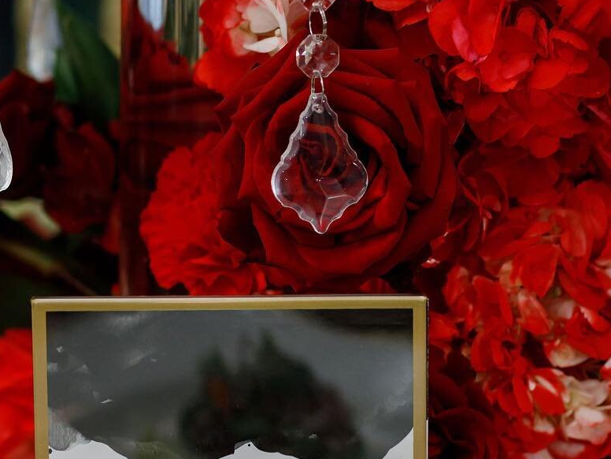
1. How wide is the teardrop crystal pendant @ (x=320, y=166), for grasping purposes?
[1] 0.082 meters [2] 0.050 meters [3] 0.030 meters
3
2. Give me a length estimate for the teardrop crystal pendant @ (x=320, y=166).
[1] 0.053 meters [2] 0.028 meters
1
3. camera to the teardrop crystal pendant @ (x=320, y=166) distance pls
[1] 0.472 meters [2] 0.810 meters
2
